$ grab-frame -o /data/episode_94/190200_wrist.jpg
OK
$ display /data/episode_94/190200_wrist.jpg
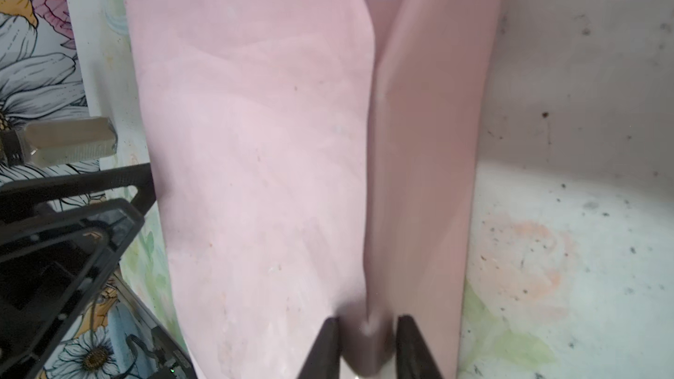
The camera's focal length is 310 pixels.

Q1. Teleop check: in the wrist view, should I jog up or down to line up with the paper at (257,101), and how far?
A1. 5.9cm up

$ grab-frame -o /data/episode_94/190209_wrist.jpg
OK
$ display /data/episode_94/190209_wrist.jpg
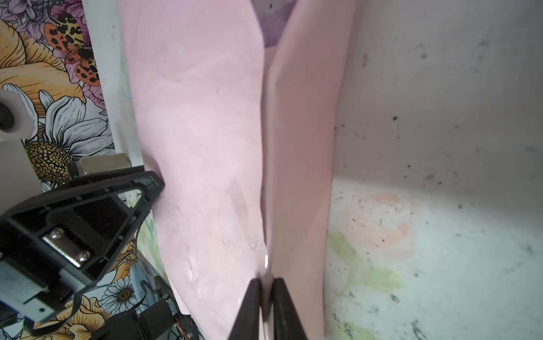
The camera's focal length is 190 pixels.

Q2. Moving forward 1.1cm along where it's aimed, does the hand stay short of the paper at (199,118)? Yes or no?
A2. yes

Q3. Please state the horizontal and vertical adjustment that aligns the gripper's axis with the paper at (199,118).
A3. 2.9cm left / 7.2cm up

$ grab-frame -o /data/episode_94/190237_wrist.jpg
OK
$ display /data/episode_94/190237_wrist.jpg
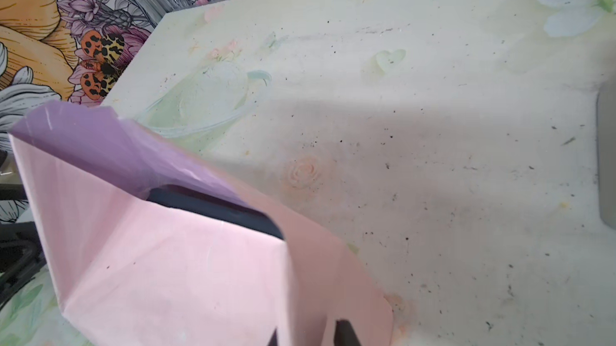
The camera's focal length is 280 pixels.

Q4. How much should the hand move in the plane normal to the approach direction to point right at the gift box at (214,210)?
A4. 4.7cm left / 1.1cm up

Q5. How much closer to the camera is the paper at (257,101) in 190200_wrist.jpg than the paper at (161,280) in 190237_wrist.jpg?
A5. 4.1cm

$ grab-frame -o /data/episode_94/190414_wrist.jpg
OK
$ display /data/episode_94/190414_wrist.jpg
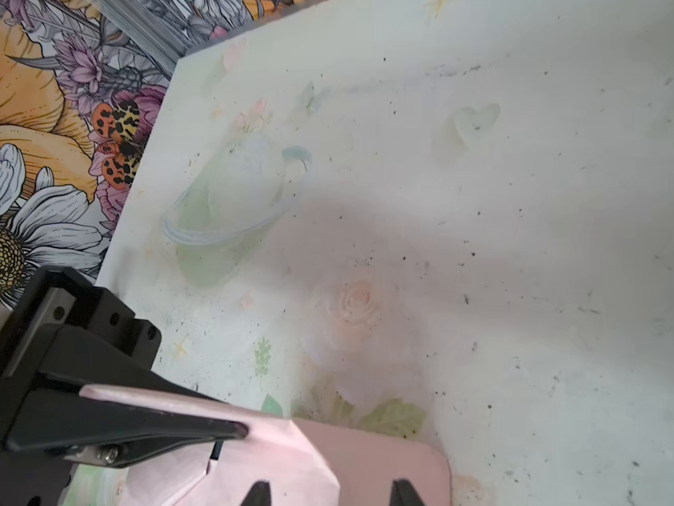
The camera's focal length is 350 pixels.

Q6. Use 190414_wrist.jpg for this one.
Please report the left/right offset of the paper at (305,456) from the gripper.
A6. 0.8cm left

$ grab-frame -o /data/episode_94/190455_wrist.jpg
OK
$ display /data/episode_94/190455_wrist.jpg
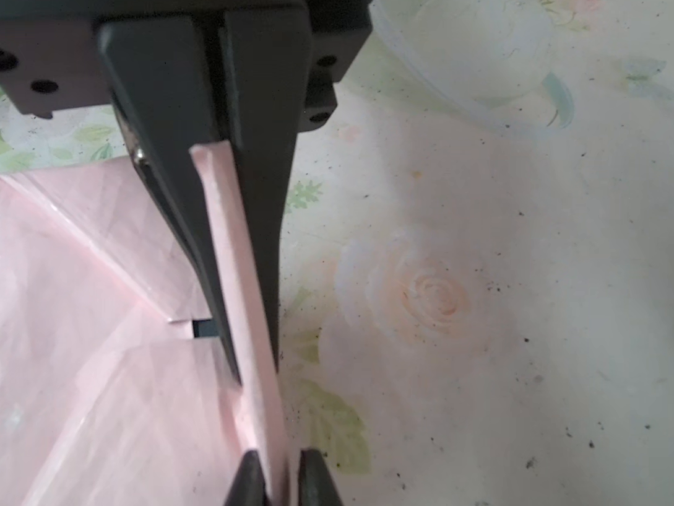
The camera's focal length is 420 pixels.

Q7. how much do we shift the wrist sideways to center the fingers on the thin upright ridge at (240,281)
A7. 0.7cm left

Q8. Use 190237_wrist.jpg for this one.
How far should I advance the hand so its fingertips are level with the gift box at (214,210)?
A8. ~5.5cm

